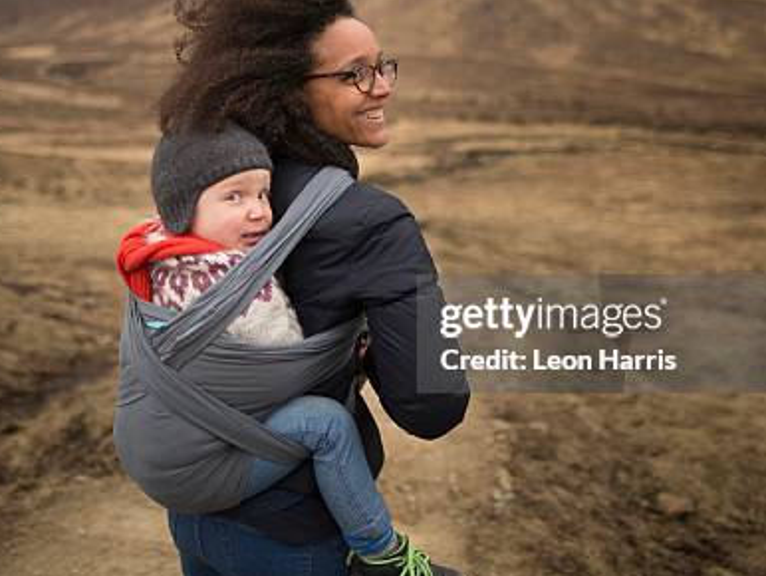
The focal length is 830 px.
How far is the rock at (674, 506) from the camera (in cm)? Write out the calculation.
Edges: (655, 503), (694, 508)
Real size ≈ 17.0 cm
Size in pixels = √((694 - 655)² + (508 - 503)²) = 39 px
Distance from the camera = focal length · real size / size in pixels = 830 · 17.0 / 39 = 361.8 cm
